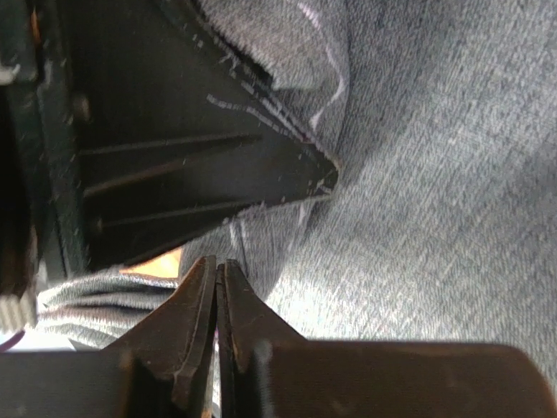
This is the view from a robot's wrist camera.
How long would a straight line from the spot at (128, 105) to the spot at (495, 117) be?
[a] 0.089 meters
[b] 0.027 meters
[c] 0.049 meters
a
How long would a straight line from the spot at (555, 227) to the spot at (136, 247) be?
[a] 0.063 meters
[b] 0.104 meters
b
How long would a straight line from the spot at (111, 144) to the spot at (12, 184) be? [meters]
0.024 meters.
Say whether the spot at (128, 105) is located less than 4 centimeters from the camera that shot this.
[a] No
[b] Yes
a
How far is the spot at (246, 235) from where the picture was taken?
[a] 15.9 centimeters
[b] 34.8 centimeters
a
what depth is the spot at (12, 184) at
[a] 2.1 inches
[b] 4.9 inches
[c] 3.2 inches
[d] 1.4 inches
c
